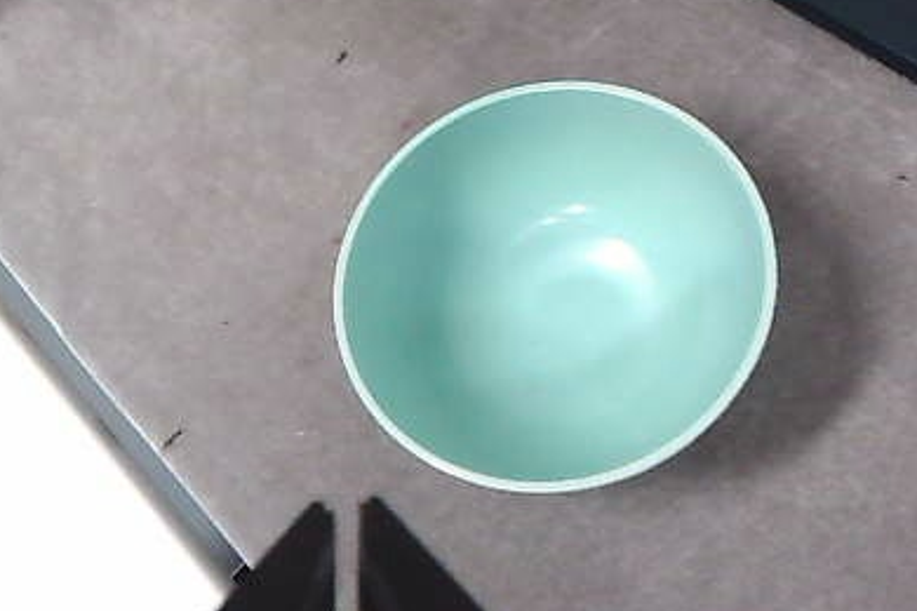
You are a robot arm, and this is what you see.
Tell me how wide the bowl at 553,285 is.
a: 2.4 inches b: 5.0 inches
-> b: 5.0 inches
Depth estimate for the bowl at 553,285, please.
a: 13.5 inches b: 8.4 inches
-> a: 13.5 inches
